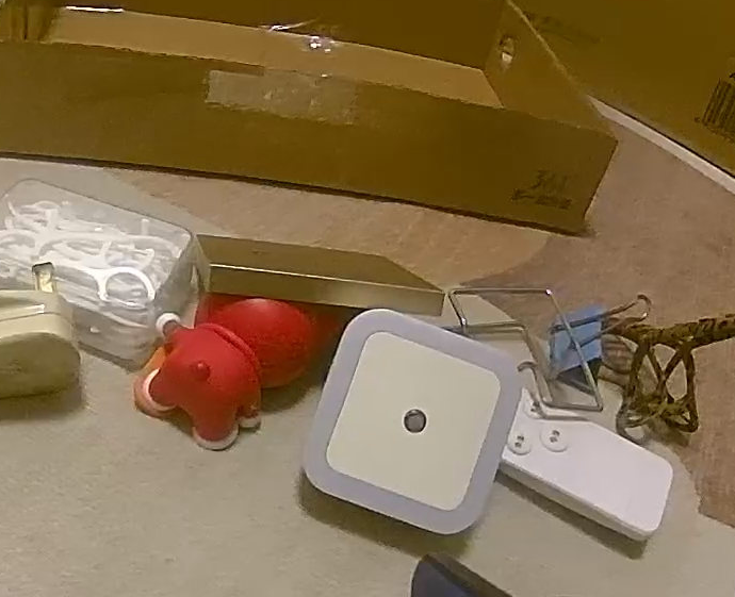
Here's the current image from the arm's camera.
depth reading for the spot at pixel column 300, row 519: 25.7cm
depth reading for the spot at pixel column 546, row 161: 40.9cm
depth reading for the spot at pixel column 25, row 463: 24.0cm
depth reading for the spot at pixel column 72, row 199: 30.5cm
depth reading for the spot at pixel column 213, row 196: 37.8cm
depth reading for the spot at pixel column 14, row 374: 24.4cm
